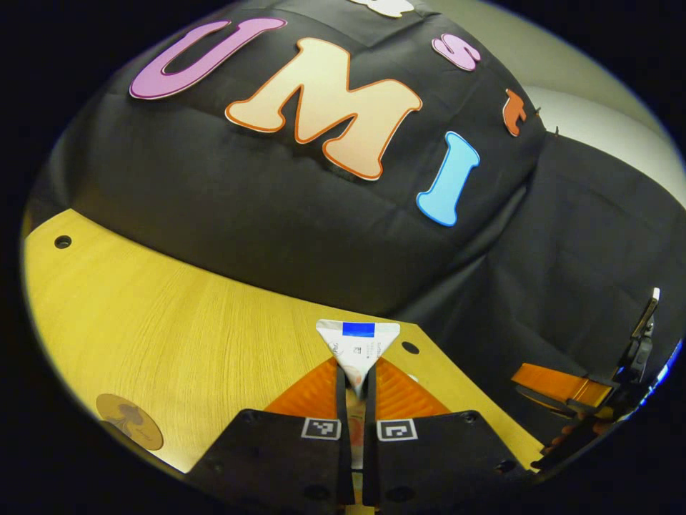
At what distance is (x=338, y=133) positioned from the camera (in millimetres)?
393

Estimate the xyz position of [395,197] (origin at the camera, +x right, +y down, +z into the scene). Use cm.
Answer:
(11.7, -15.5, 49.4)

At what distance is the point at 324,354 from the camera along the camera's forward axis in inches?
14.86

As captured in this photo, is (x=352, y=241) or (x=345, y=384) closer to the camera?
(x=345, y=384)

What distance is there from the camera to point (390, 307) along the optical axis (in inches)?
25.36

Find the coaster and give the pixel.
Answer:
[130, 421]

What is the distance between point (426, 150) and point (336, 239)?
0.324 metres

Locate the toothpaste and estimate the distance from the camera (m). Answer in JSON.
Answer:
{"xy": [357, 347], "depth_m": 0.122}

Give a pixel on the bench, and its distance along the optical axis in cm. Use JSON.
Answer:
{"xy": [191, 343], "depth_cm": 24.9}

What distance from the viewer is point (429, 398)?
8.1 cm

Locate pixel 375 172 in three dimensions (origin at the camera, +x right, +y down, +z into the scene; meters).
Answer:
(0.066, -0.207, 0.454)

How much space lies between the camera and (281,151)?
14.87 inches

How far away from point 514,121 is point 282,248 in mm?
905

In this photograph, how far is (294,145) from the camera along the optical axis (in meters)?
0.379

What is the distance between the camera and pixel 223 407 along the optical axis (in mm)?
183

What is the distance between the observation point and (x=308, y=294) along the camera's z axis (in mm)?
540

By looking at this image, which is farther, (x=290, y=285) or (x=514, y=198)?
(x=514, y=198)

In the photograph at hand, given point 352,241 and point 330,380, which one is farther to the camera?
point 352,241

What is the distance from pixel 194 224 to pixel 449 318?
2.692 feet

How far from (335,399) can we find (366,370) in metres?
0.031
